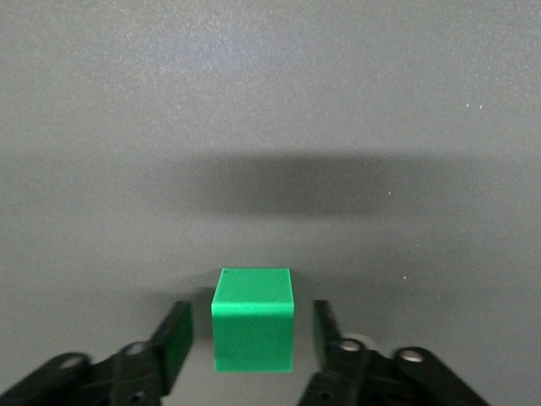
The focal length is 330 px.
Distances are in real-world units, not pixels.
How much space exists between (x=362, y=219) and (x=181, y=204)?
85 mm

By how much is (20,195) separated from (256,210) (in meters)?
0.109

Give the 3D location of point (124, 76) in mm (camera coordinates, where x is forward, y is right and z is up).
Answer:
(141, -62, 54)

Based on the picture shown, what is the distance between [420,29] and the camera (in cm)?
13.8

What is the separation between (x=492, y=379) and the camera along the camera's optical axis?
0.178 metres

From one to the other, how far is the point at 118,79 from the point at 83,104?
1.9 cm

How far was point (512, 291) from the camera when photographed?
16.6 centimetres

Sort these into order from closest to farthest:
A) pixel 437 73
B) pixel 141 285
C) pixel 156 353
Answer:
1. pixel 156 353
2. pixel 437 73
3. pixel 141 285

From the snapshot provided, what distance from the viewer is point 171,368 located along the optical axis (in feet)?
0.418

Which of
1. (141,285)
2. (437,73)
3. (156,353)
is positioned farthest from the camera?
(141,285)

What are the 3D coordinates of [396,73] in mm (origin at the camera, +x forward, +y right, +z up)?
(142, 54, 56)

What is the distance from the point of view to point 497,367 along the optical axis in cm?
17.6

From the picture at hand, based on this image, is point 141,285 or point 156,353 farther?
point 141,285

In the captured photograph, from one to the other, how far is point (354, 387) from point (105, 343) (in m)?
0.139

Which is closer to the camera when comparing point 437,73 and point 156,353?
point 156,353

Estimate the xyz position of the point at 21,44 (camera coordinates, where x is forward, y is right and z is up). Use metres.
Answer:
(0.138, -0.103, 0.066)

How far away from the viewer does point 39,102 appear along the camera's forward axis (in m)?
0.143

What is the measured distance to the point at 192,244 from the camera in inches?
6.25

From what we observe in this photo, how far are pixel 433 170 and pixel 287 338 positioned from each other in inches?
3.91

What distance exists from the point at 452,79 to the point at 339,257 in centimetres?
9.4

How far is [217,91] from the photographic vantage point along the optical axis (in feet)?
0.469

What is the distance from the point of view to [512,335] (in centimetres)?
17.2

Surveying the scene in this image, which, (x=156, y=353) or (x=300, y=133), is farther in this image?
(x=300, y=133)
